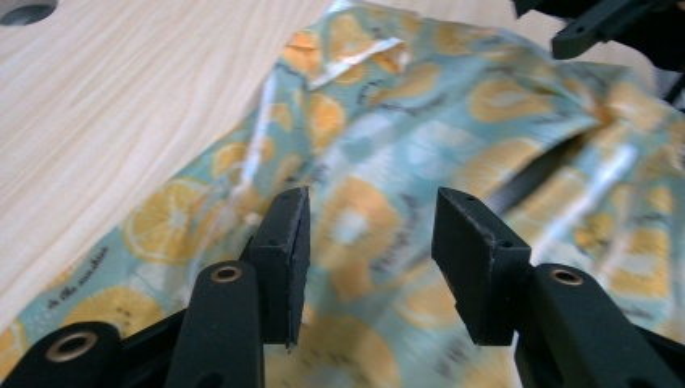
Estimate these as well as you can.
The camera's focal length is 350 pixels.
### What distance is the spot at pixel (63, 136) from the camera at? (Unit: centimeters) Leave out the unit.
21.9

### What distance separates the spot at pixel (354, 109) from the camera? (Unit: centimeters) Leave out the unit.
23.7

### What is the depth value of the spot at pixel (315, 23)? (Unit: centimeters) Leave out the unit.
24.3

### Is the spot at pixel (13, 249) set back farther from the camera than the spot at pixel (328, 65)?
No

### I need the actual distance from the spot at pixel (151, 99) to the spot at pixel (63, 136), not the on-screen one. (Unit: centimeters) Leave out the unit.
5.7

